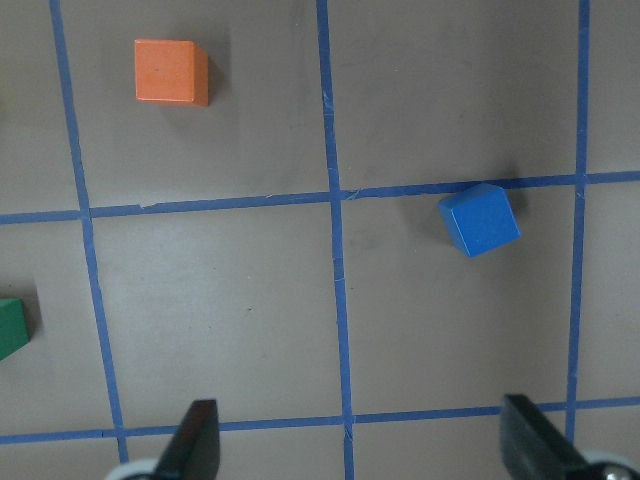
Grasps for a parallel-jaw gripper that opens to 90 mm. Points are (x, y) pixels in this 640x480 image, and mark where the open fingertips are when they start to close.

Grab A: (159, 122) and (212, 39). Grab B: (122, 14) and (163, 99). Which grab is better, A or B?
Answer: A

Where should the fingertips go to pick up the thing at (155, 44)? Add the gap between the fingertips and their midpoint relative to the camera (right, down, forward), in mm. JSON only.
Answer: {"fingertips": [[177, 39], [179, 115]], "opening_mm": 64, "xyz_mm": [-127, -143, 410]}

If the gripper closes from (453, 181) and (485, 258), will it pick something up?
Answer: Yes

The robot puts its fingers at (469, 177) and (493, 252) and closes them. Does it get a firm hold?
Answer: Yes

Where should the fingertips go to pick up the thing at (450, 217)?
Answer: [[439, 233], [511, 202]]

